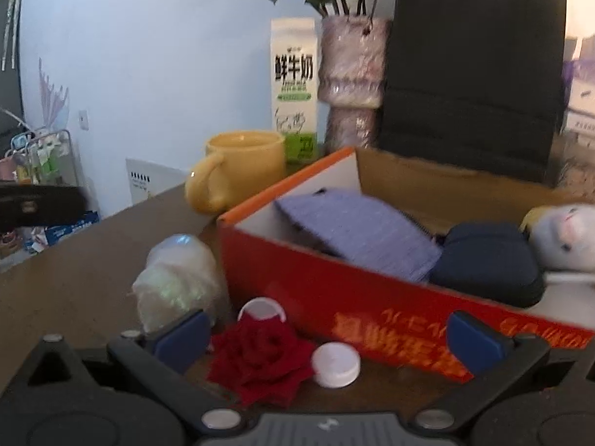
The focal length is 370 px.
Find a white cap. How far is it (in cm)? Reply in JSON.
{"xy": [336, 364], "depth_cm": 20.7}
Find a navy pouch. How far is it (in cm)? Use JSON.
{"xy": [487, 260], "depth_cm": 21.4}
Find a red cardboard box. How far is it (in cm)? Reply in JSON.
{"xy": [377, 314], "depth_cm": 20.0}
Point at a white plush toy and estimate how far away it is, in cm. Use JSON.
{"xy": [573, 238], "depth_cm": 21.5}
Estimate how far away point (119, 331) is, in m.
0.229
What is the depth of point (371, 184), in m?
0.423
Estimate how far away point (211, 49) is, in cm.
79.7
